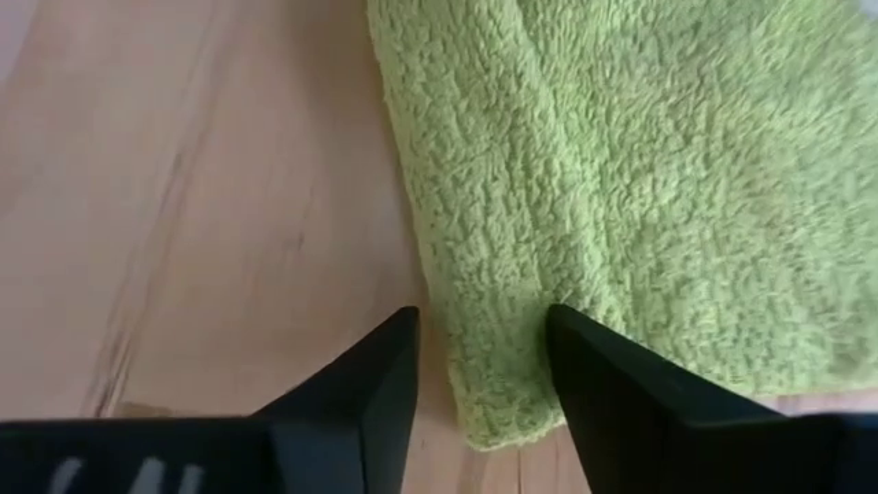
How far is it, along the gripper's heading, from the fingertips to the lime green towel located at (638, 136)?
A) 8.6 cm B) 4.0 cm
B)
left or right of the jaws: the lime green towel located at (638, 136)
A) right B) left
A)
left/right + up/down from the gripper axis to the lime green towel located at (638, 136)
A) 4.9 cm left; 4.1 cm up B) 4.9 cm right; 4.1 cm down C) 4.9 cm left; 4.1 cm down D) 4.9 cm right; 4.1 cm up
D)
